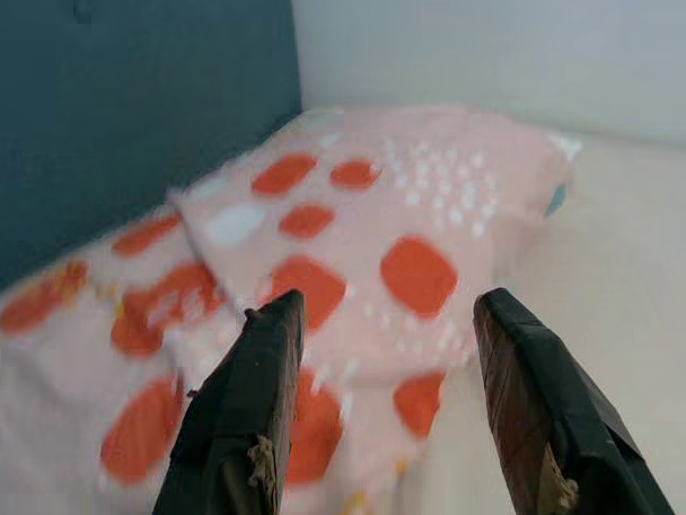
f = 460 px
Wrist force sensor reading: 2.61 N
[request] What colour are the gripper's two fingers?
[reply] The gripper's fingers are mostly black.
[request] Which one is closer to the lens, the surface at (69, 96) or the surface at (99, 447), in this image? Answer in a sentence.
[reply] Pretty sure it's the surface at (99, 447).
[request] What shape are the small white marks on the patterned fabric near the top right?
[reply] Small round dots
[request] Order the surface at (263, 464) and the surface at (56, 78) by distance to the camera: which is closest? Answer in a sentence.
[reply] The surface at (263, 464) is nearer.
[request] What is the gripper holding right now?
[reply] Nothing, it's empty
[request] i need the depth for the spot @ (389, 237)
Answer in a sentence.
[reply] Its depth is about 13.4 inches.
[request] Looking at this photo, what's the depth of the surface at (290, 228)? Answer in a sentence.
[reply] The camera is 13.4 inches from the surface at (290, 228).
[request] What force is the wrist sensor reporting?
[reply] The wrist sensor is reporting 2.61 N.
